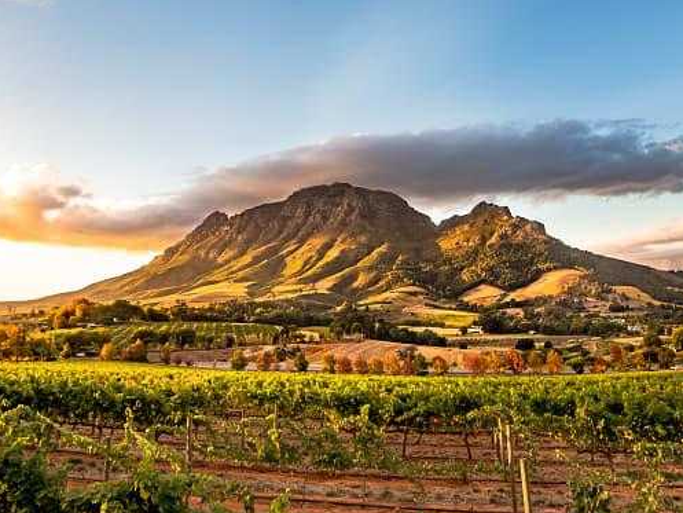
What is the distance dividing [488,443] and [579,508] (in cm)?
1855

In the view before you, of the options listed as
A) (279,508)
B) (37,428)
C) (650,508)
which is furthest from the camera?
(37,428)

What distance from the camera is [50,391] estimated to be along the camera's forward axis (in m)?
25.4

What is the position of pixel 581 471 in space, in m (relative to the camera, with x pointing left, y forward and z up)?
(-10.00, 21.05, -8.89)

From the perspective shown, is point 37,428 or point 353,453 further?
point 353,453

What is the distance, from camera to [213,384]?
3101 cm

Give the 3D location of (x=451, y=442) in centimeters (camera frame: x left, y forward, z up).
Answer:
(-618, 2855, -1034)

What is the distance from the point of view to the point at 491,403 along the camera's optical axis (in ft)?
82.9

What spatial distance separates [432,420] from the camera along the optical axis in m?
27.7

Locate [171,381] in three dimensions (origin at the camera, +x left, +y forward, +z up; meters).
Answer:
(10.28, 31.71, -7.61)

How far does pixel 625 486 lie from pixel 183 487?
58.6 feet

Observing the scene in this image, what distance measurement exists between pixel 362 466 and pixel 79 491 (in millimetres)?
14308

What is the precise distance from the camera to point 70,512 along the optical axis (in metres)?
8.61

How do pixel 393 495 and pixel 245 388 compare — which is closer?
pixel 393 495

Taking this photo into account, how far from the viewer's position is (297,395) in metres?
27.8

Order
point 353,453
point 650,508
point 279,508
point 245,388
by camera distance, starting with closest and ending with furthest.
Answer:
point 279,508 < point 650,508 < point 353,453 < point 245,388

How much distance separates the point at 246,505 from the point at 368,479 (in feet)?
39.4

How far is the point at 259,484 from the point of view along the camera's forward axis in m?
19.2

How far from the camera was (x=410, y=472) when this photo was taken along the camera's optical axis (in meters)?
20.0

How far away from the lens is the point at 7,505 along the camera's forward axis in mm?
9167

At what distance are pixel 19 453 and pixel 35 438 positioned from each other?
15.8ft

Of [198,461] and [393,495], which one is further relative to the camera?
[198,461]

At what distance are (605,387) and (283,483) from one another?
2491 centimetres
